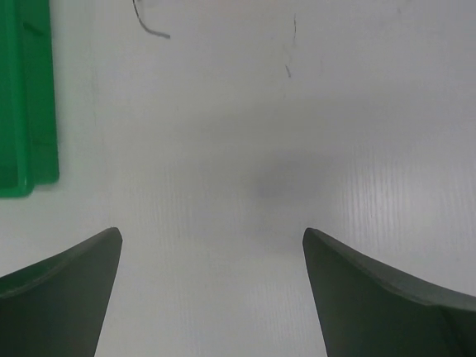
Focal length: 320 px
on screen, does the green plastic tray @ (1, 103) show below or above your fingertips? above
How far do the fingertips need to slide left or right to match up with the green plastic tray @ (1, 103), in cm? 28.3 left
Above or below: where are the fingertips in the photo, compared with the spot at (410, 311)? above
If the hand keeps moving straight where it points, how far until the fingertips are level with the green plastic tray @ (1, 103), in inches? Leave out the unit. 11.2
